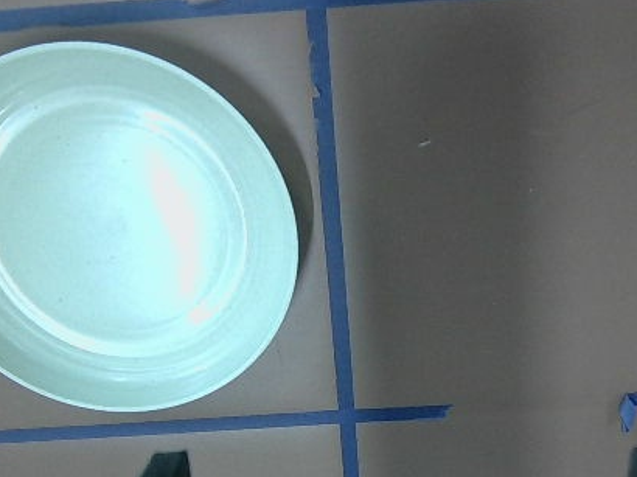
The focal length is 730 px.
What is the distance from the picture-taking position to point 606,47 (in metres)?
0.35

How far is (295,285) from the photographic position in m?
0.41

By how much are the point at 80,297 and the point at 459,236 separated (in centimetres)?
21.1

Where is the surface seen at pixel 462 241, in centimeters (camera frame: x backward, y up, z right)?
(-39.2, -0.2, 7.8)

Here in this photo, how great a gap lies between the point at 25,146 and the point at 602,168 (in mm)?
295

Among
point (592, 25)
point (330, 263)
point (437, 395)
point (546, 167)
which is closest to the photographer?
point (592, 25)

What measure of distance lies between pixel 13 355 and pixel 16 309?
2.5 centimetres

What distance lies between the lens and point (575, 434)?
16.97 inches

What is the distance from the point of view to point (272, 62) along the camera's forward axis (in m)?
0.36

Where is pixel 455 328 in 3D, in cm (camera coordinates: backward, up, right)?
(-41.0, -5.2, 7.9)

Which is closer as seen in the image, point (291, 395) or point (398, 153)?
point (398, 153)

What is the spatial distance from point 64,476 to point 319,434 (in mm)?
165

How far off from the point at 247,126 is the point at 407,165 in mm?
86

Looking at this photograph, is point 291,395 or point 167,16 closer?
point 167,16

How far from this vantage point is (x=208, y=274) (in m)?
0.40

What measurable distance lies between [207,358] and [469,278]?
153 mm

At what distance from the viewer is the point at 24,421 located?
446 mm

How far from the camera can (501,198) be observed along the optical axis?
382 mm

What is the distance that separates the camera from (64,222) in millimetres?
393

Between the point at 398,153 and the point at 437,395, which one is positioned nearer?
the point at 398,153

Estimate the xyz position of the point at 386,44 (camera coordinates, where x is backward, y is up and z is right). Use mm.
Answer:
(-359, 94, 33)

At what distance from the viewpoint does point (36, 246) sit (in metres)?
0.40

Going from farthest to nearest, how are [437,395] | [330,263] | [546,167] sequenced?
1. [437,395]
2. [330,263]
3. [546,167]
